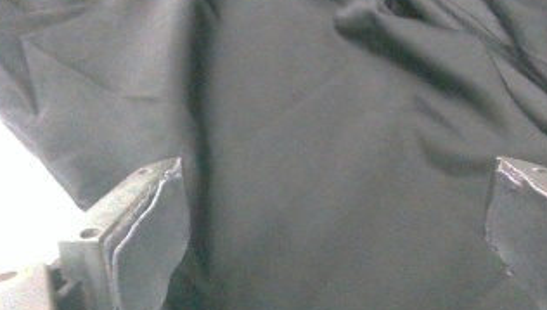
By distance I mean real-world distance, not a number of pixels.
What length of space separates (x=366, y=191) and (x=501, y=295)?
66mm

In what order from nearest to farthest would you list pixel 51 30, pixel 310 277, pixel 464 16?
pixel 310 277
pixel 51 30
pixel 464 16

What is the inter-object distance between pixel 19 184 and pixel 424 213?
0.537ft

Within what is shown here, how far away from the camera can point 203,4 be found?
0.209 metres

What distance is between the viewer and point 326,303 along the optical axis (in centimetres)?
13.7

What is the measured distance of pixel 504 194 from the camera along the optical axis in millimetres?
81

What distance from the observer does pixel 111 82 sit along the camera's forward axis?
17.9 cm

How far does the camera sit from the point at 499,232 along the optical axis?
0.275 ft

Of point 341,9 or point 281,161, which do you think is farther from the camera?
point 341,9

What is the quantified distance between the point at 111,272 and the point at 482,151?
0.171 meters

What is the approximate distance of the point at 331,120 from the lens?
0.177 meters

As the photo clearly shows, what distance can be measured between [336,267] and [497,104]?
4.97 inches

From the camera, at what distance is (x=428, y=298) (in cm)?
14.0

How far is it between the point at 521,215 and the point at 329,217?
84 millimetres

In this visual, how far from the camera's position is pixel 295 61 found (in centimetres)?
19.4

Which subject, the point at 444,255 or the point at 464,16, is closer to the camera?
the point at 444,255

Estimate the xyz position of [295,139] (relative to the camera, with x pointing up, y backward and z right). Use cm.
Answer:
(0.7, -17.1, 1.0)

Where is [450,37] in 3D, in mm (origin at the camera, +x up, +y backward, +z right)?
(69, -213, 105)

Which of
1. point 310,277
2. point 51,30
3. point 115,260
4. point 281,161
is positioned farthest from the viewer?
point 51,30

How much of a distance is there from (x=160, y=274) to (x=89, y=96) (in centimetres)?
12.3

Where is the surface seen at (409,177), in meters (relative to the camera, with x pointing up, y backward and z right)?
(-0.010, -0.165, 0.061)

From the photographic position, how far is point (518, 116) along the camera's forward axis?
0.187 m

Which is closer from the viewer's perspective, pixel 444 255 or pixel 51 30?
pixel 444 255
